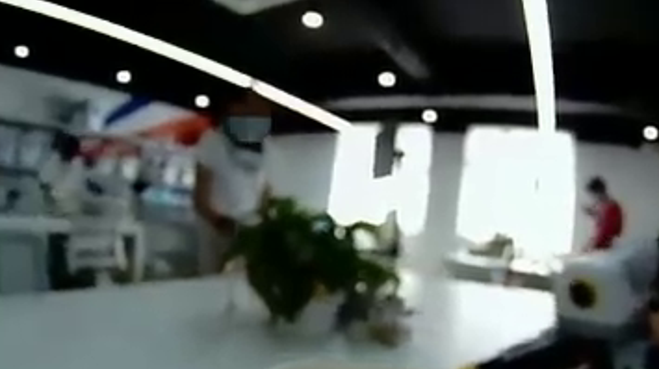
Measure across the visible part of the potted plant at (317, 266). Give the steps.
Actual size ≈ 32.1 cm
Edge pixels: (274, 199), (352, 319)
Apparent size = √((352 − 274)² + (319 − 199)²) = 143 px
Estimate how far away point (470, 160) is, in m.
5.15
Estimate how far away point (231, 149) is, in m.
1.56
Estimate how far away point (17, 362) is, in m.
0.44
